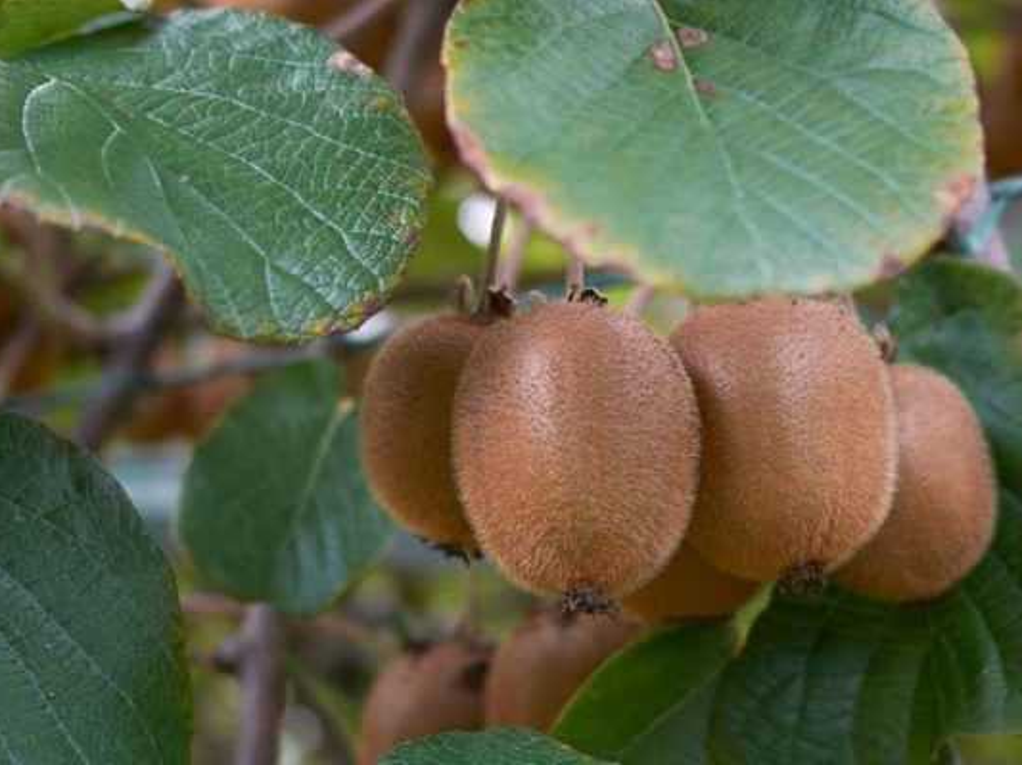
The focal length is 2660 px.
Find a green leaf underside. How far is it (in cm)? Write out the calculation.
Location: (282, 495)
Edges: (271, 602), (298, 367)
Span in the image = √((298 − 271)² + (602 − 367)²) = 237 px
Physical span ≈ 7.0 cm
Distance = focal length × physical span / span in the image = 2660 × 7.0 / 237 = 78.6 cm
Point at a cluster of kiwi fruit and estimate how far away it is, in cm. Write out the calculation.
Location: (677, 453)
Edges: (361, 418), (994, 482)
Span in the image = √((994 − 361)² + (482 − 418)²) = 636 px
Physical span ≈ 13.7 cm
Distance = focal length × physical span / span in the image = 2660 × 13.7 / 636 = 57.3 cm
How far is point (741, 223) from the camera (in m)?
0.516
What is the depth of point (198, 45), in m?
0.608
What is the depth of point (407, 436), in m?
0.599
